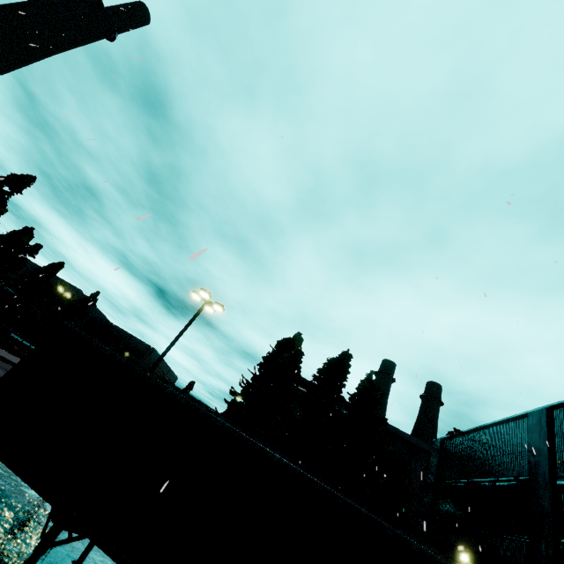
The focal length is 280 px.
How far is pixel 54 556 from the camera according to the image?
584cm

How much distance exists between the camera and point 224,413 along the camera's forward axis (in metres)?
23.3

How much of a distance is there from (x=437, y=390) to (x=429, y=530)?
35385 mm

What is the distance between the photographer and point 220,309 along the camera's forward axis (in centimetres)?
1834

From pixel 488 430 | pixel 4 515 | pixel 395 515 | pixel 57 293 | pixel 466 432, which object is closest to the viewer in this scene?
pixel 4 515

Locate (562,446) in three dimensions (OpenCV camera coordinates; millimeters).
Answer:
(9487, 5555, 9531)

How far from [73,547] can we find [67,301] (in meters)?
63.3

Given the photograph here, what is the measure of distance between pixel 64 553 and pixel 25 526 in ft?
3.45

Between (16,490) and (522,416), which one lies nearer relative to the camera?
(16,490)

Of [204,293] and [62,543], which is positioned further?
[204,293]

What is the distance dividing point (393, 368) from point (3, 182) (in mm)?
61266

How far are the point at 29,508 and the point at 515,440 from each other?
16518 mm

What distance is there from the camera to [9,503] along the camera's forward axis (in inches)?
258

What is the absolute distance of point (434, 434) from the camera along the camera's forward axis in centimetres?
4109

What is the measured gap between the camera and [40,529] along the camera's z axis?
20.9ft

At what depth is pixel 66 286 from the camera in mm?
63250

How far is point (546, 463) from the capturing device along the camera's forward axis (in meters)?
9.56

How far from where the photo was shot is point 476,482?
503 inches

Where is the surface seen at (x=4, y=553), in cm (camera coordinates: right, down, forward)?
(-501, 491, 510)

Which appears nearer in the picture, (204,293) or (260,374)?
(204,293)

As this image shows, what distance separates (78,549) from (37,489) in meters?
3.05

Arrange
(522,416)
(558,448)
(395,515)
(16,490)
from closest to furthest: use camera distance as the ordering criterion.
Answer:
(16,490), (558,448), (522,416), (395,515)

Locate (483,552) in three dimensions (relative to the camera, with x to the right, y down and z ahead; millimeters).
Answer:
(7425, 9992, 10398)
